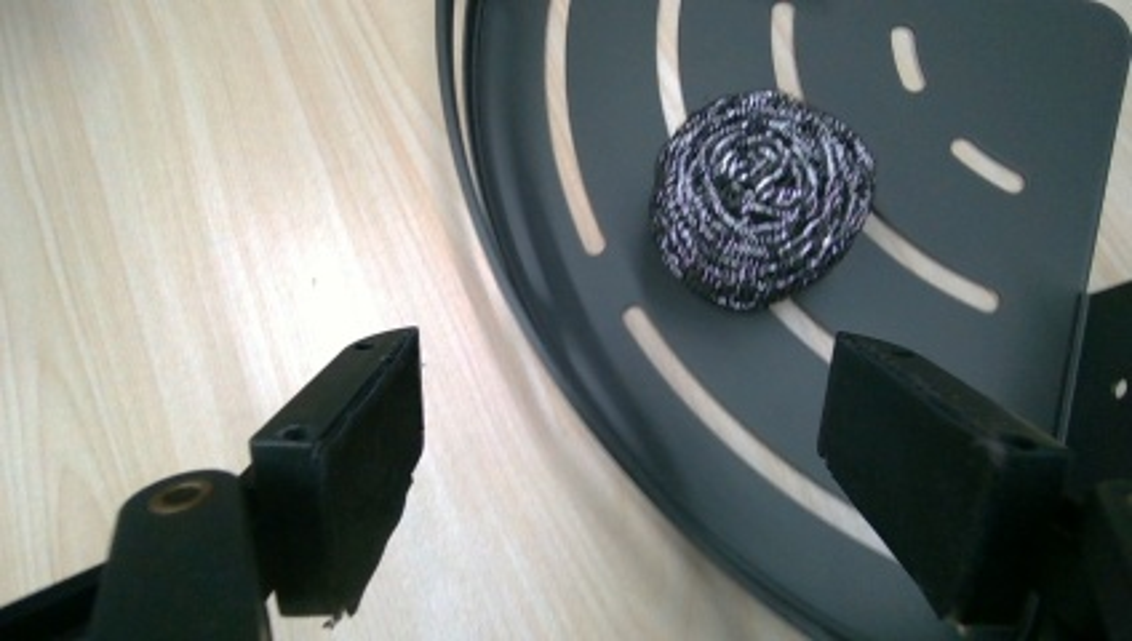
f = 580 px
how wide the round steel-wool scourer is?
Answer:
Approximately 6.0 cm
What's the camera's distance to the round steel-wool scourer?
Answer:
Approximately 15.4 cm
